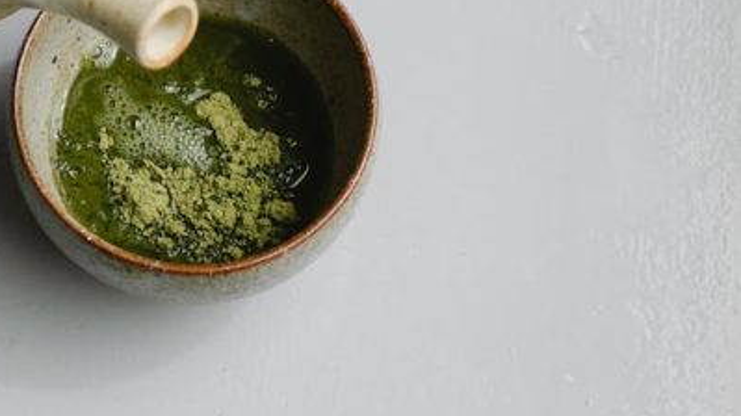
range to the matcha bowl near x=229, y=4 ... 1.057 m
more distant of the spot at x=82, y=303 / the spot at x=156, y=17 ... The spot at x=82, y=303
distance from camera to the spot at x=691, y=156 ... 1.094 m
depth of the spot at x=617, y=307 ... 1.071 m
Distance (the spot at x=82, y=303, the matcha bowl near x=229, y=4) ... 0.120 m
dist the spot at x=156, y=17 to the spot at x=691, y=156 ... 0.288 m
